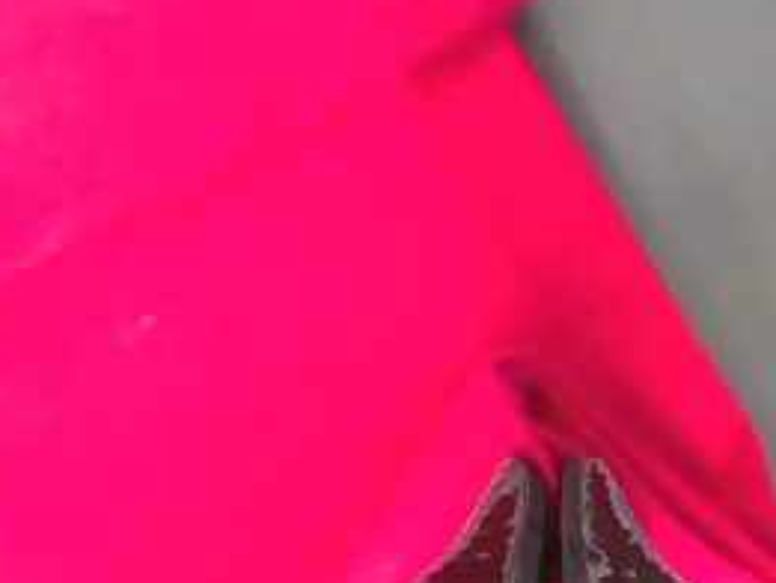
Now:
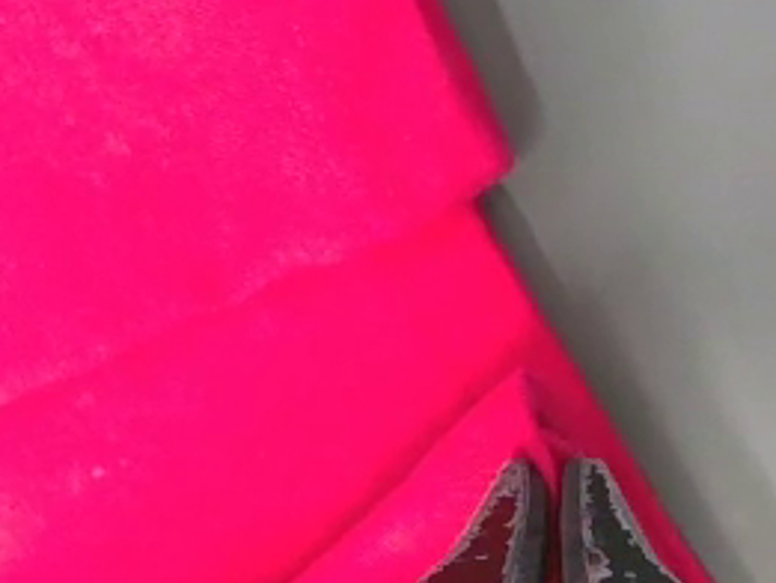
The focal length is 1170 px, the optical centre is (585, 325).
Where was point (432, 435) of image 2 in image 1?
[476, 269]
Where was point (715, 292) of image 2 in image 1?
[737, 111]
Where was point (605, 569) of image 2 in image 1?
on the gripper
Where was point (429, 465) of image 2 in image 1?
[474, 297]
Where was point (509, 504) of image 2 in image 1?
on the gripper
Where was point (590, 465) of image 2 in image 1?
on the gripper
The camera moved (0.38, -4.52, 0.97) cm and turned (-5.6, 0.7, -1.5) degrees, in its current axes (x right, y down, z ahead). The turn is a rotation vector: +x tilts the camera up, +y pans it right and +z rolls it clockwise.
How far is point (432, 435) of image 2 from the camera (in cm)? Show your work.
In image 1: (476, 269)
Lens distortion: small
With the camera's turn undone = (476, 269) rotated by (5.6, -0.7, 1.5) degrees = (463, 150)
Shift in y = 150 - 435 = -285 px
Pixels from centre = 150 - 325 = -175 px
Depth = (focal length * move down - pixels from centre * move ahead) / shift = (1170 * (-4.52) - (-175) * 0.97) / (-285) = (-5288.4 - (-169.75)) / (-285) = -5118.65 / (-285) = 18.0 cm
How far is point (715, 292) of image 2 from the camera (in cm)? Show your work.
In image 1: (737, 111)
Lens distortion: small
With the camera's turn undone = (737, 111) rotated by (5.6, -0.7, 1.5) degrees = (733, -5)
Shift in y = -5 - 292 = -297 px
Pixels from centre = -5 - 325 = -330 px
Depth = (focal length * move down - pixels from centre * move ahead) / shift = (1170 * (-4.52) - (-330) * 0.97) / (-297) = (-5288.4 - (-320.1)) / (-297) = -4968.3 / (-297) = 16.7 cm
